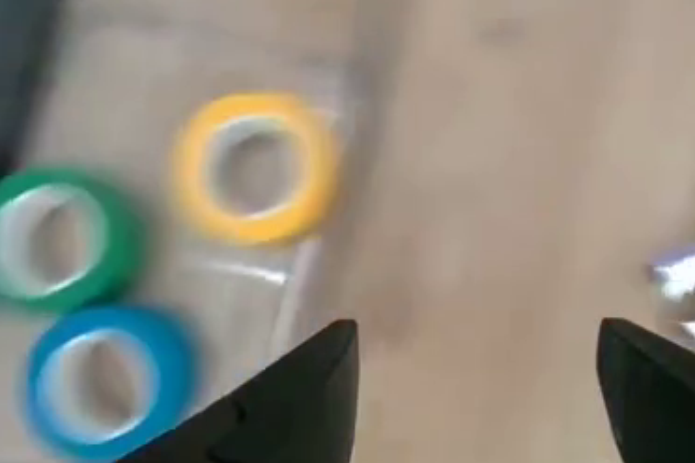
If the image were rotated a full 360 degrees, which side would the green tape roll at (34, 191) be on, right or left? left
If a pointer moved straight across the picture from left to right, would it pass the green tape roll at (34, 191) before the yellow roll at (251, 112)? yes
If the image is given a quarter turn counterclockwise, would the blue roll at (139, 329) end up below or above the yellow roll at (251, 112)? below
